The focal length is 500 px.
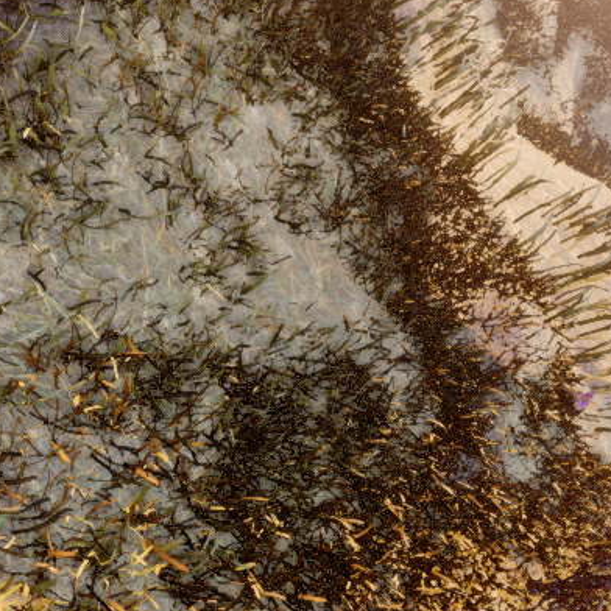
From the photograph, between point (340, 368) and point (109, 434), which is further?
point (340, 368)

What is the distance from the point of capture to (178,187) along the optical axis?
4.57 m

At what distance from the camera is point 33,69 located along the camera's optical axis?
3.99 meters

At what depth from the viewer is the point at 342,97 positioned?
7247 millimetres

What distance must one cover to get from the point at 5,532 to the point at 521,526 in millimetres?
7080

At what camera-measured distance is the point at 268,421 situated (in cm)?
451

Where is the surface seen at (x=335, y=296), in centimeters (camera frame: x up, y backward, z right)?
(7, -621, 35)

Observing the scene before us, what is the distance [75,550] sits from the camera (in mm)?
2842

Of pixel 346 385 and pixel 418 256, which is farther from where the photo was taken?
pixel 418 256

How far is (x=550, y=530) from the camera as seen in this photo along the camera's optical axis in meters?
8.10

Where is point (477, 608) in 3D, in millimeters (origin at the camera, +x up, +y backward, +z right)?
(-3855, -6076, 2170)

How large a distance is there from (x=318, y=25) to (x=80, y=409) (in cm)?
610

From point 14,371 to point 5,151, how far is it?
1.60m

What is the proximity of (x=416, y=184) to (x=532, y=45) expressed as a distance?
27.9 ft

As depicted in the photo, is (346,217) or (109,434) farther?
(346,217)

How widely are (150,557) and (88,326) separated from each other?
175cm

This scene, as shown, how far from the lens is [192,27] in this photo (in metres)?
5.33

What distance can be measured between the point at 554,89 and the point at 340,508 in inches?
627

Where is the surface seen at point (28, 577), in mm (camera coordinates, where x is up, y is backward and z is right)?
(-1590, -2628, -1619)

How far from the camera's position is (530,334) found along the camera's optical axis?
8031mm

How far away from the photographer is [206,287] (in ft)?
15.0

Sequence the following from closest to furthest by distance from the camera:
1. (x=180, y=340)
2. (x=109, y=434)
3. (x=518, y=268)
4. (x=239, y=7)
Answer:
(x=109, y=434), (x=180, y=340), (x=239, y=7), (x=518, y=268)

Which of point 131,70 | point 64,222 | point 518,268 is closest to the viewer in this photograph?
point 64,222
